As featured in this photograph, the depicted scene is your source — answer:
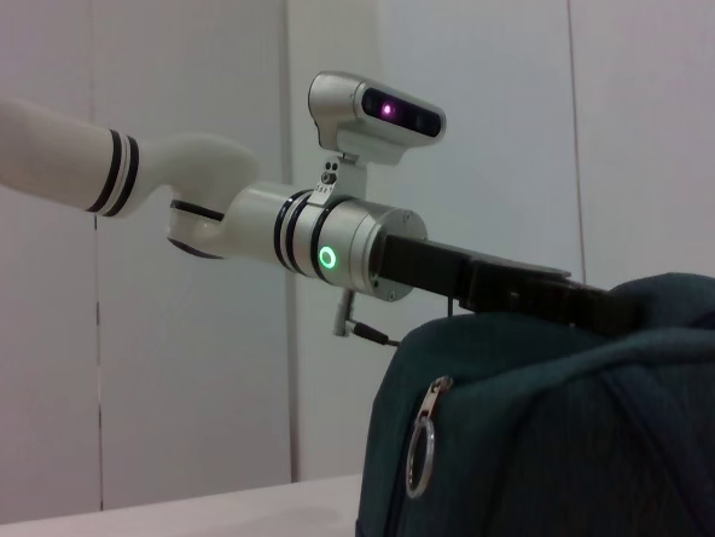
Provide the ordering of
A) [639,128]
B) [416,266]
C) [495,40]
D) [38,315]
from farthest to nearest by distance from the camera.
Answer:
1. [38,315]
2. [495,40]
3. [639,128]
4. [416,266]

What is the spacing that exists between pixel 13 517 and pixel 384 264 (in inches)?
45.93

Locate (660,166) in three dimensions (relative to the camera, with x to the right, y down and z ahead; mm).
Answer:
(274, -93, 664)

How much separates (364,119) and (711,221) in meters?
0.352

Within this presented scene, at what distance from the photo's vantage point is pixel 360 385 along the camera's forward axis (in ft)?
4.048

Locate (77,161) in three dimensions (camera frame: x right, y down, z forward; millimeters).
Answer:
(-174, -67, 460)

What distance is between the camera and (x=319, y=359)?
4.569 ft

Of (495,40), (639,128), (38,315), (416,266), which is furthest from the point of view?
(38,315)

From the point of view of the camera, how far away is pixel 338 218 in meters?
0.444

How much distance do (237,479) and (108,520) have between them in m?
0.808

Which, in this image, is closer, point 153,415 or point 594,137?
point 594,137

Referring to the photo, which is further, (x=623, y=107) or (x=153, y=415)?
(x=153, y=415)

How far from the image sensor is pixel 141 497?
138.1 centimetres

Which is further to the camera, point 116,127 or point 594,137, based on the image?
point 116,127

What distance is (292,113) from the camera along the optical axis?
4.888 feet

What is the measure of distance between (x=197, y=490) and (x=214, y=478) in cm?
3.7

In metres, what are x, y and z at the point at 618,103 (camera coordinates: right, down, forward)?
(0.251, -0.158, 0.703)

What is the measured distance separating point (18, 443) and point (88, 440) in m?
0.115

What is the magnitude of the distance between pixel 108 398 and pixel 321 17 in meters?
0.801

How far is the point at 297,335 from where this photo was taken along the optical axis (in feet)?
4.885

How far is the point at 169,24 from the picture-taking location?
1.436m

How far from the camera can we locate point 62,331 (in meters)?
1.342

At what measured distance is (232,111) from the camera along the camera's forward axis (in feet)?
4.823
